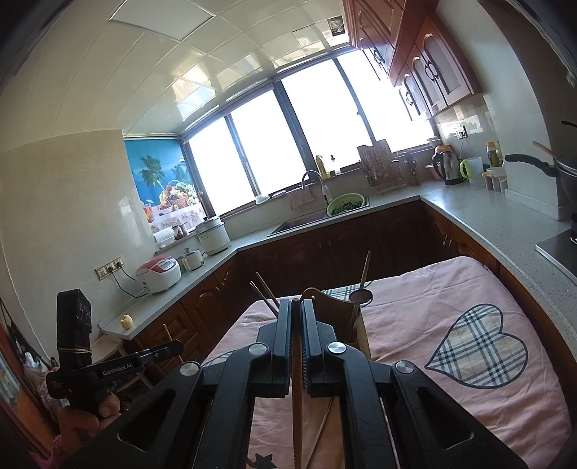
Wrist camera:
### Let me check the distance from the surface at (266, 118) to the surface at (219, 108). Give it in feet.
2.0

### How far back from the lens is the surface at (261, 178) (feet)?
7.6

### How far off is the surface at (266, 118) from whoever took this picture (feet)?
6.7

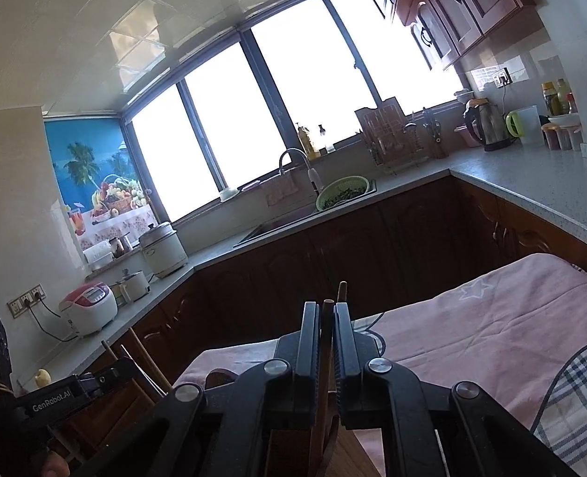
### Let me check the distance from the surface at (132, 142) to the surface at (452, 107). Give it in feet.
8.5

### How far back from the lens is the surface at (175, 167) (feet)?
7.5

### How far off is the surface at (511, 82) from whoever took this picture (feet)?
3.2

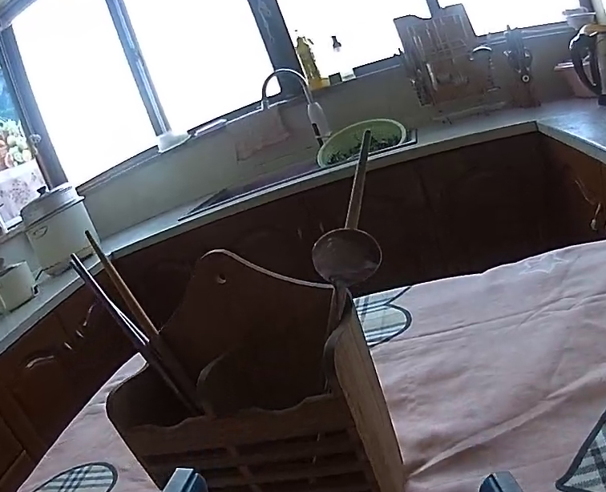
### Let me check the distance from the spoon at (345, 259) to the kettle at (602, 63). Give it in feet.
4.5

### How far back from the lens is the kettle at (602, 63) (feet)?
3.9

### How far off is the surface at (282, 394) from whoever took this picture (feet)?
1.0

